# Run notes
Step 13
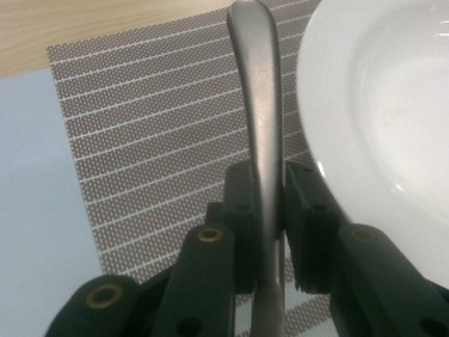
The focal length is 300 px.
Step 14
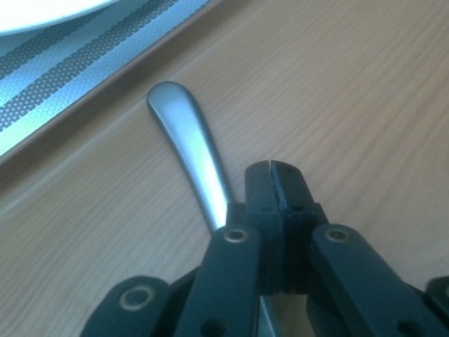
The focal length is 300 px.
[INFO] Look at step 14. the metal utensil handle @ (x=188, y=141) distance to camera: 4.0 inches
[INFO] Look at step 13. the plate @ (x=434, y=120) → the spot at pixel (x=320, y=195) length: 5.6 inches
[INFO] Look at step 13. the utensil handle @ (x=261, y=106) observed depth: 3.8 inches
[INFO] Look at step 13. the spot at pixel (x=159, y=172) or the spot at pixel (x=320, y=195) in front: The spot at pixel (x=320, y=195)
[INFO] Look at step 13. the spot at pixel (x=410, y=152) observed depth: 6.5 inches
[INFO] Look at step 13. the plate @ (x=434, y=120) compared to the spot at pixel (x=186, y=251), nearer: The spot at pixel (x=186, y=251)
